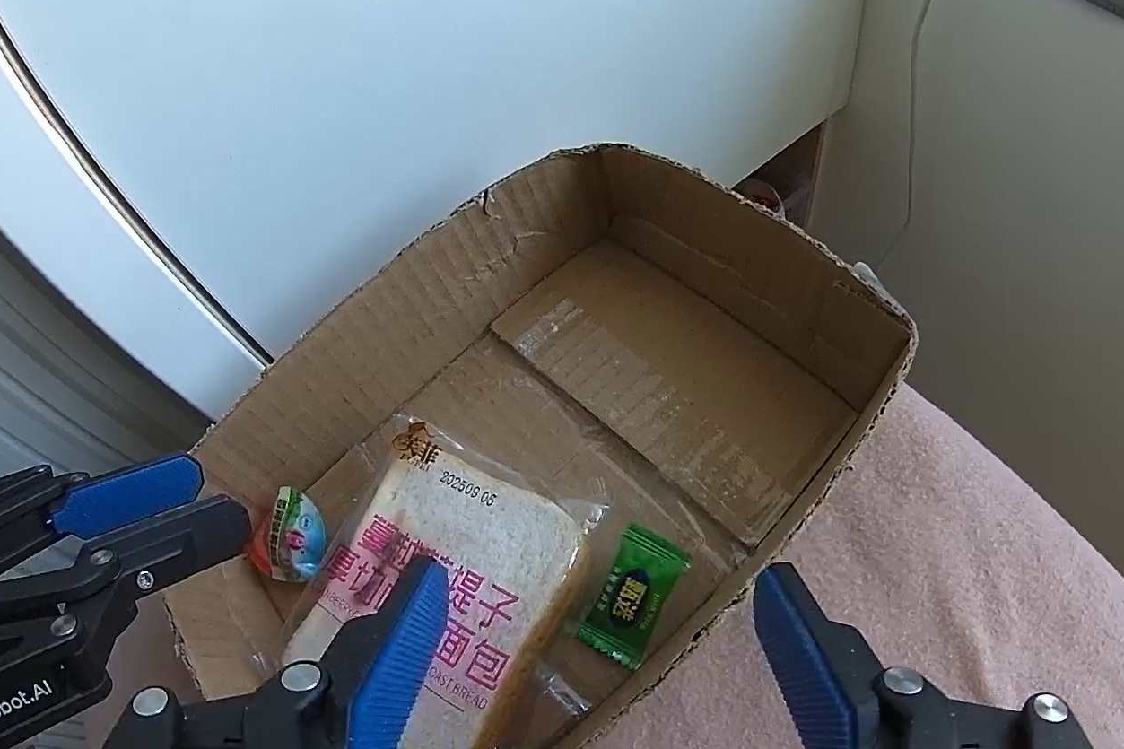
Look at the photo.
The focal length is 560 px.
Compared with the green candy packet at (634,596), which side is the pink cloth at (953,579) on in the image, left or right? -> Right.
Toward the green candy packet at (634,596): must the open cardboard box at (414,291) shift left or right in the frame? -> Right.
Where is the small jelly cup at (291,534) relative to the green candy packet at (634,596) in the image, left or right? -> Left.
